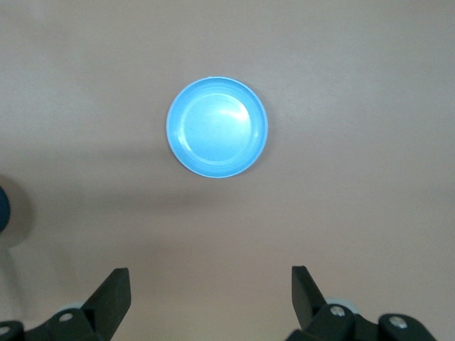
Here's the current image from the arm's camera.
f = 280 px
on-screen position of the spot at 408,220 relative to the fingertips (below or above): Above
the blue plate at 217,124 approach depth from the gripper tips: 40.4 centimeters
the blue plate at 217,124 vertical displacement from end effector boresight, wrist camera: Up by 10.8 centimeters
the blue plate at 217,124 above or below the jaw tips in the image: Above
